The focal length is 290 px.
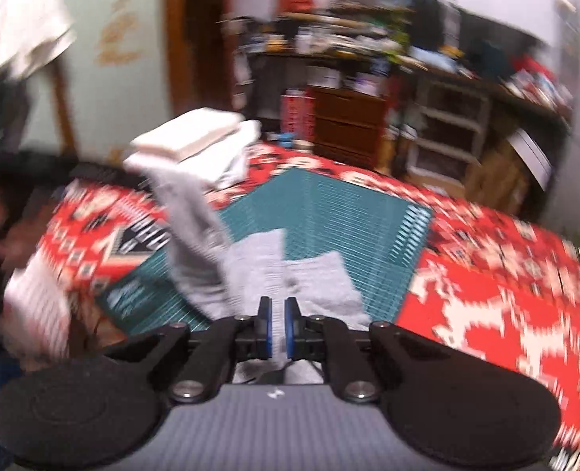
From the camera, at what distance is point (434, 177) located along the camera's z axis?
1742 millimetres

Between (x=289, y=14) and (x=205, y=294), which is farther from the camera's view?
(x=289, y=14)

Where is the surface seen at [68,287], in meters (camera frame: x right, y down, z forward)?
(-0.294, 0.072, 0.305)

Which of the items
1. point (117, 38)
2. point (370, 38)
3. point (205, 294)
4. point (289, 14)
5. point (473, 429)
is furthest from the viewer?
point (289, 14)

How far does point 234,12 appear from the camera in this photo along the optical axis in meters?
1.62

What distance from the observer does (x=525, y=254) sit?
0.39 metres

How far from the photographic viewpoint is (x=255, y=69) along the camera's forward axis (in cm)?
199.8

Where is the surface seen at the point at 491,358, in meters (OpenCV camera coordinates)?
(0.222, 0.134, 0.243)

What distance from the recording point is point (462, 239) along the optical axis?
0.42m

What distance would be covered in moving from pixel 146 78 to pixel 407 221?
5.460 ft

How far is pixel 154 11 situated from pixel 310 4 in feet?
3.59

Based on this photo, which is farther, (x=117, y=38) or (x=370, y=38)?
(x=370, y=38)

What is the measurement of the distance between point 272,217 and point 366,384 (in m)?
0.40

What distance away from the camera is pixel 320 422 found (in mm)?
46

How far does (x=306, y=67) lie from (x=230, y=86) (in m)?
0.61

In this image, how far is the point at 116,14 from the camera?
40.76 inches

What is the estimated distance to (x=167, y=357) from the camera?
0.07 meters

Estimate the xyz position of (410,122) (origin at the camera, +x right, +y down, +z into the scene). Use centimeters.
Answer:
(77.5, -71.7, 166.0)

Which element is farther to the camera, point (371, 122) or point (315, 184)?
point (371, 122)

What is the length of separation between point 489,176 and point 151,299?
1.74 m

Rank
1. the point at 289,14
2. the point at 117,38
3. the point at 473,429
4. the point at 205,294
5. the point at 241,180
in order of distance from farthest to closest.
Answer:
the point at 289,14 > the point at 117,38 > the point at 241,180 > the point at 205,294 > the point at 473,429

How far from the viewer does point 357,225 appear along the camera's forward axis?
43.6 centimetres

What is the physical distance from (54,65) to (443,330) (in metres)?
1.75
